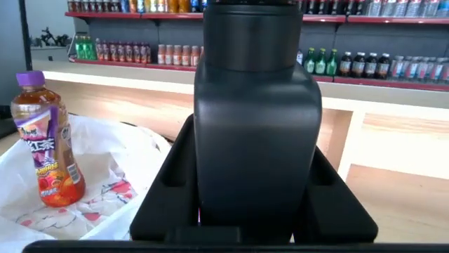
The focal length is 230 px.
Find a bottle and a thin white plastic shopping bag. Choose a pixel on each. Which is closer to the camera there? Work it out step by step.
Bottle: at (38, 107), depth ~ 31.5 cm
Thin white plastic shopping bag: at (121, 150), depth ~ 46.7 cm
Compare the depths: 31.5 < 46.7
Answer: bottle
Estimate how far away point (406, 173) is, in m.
0.50
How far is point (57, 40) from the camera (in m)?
3.03
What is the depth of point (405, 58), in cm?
149.9
